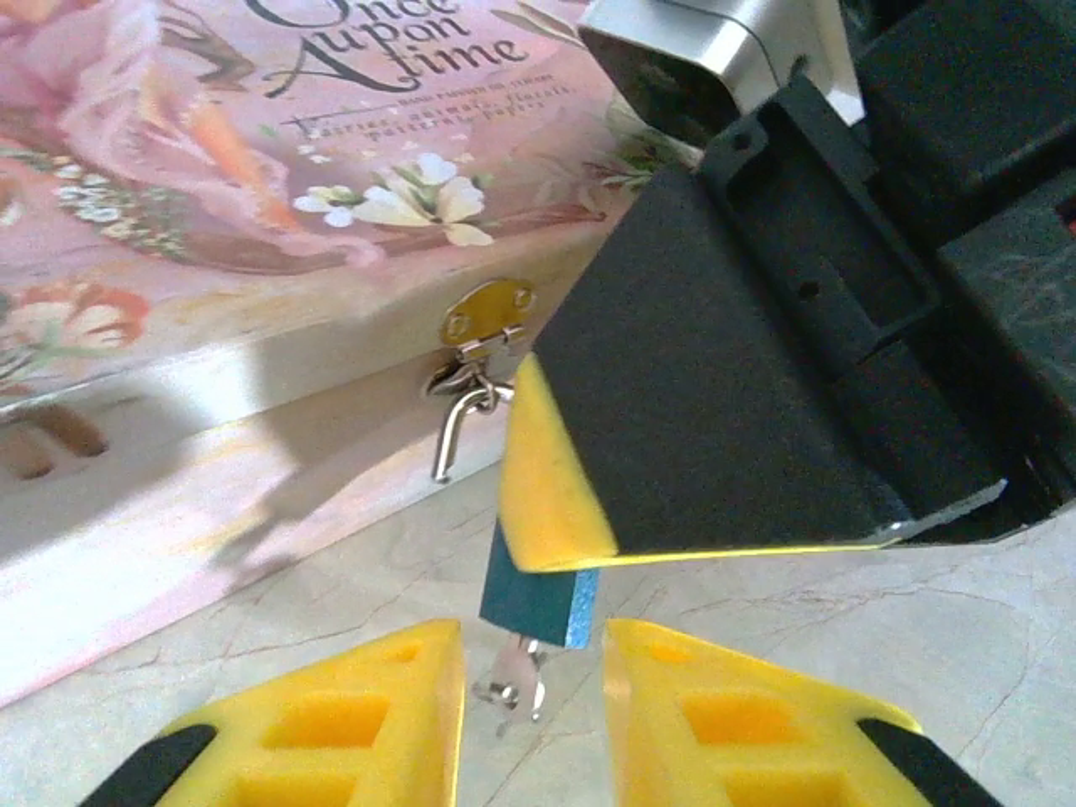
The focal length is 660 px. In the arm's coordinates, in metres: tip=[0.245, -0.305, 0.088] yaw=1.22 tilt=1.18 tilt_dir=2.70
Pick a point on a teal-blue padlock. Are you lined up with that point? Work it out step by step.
Teal-blue padlock: pixel (538, 602)
Spot straight below the gripper: (463, 770)
Error right in the image ~ 0.006 m
Error up in the image ~ 0.017 m
Image right, in the arm's axes = (cos(yaw), sin(yaw)) = (cos(1.22), sin(1.22)) = (0.344, 0.939)
Image up, in the arm's axes = (-sin(yaw), cos(yaw)) = (-0.939, 0.344)
Move = error right * image right + error up * image up = 0.006 * (0.344, 0.939) + 0.017 * (-0.939, 0.344) = (-0.014, 0.011) m
Target = tip + move = (0.245, -0.305) + (-0.014, 0.011) = (0.231, -0.294) m
Length of the move = sqrt((-0.014)**2 + 0.011**2) = 0.018 m
Lined up (within 0.02 m)? 0.018 < 0.02, so yes
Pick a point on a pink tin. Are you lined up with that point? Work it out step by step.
Pink tin: pixel (253, 202)
Spot straight below the gripper: (463, 770)
Error right in the image ~ -0.055 m
Error up in the image ~ 0.071 m
Image right, in the arm's axes = (cos(yaw), sin(yaw)) = (cos(1.22), sin(1.22)) = (0.344, 0.939)
Image up, in the arm's axes = (-sin(yaw), cos(yaw)) = (-0.939, 0.344)
Move = error right * image right + error up * image up = -0.055 * (0.344, 0.939) + 0.071 * (-0.939, 0.344) = (-0.086, -0.027) m
Target = tip + move = (0.245, -0.305) + (-0.086, -0.027) = (0.159, -0.332) m
Length of the move = sqrt((-0.086)**2 + (-0.027)**2) = 0.090 m
Lined up (within 0.02 m)? 0.090 >= 0.02, so no
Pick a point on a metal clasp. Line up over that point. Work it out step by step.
Metal clasp: pixel (468, 362)
Spot straight below the gripper: (463, 770)
Error right in the image ~ -0.012 m
Error up in the image ~ 0.064 m
Image right, in the arm's axes = (cos(yaw), sin(yaw)) = (cos(1.22), sin(1.22)) = (0.344, 0.939)
Image up, in the arm's axes = (-sin(yaw), cos(yaw)) = (-0.939, 0.344)
Move = error right * image right + error up * image up = -0.012 * (0.344, 0.939) + 0.064 * (-0.939, 0.344) = (-0.064, 0.011) m
Target = tip + move = (0.245, -0.305) + (-0.064, 0.011) = (0.181, -0.294) m
Length of the move = sqrt((-0.064)**2 + 0.011**2) = 0.065 m
Already lined up (within 0.02 m)? 0.065 >= 0.02, so no
